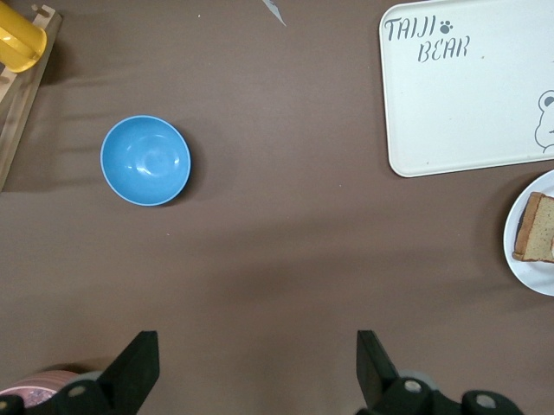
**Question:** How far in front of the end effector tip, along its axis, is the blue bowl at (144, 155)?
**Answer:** 38 cm

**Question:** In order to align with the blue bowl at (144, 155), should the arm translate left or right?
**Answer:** Left

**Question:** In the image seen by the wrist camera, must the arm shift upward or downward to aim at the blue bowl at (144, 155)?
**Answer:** Up

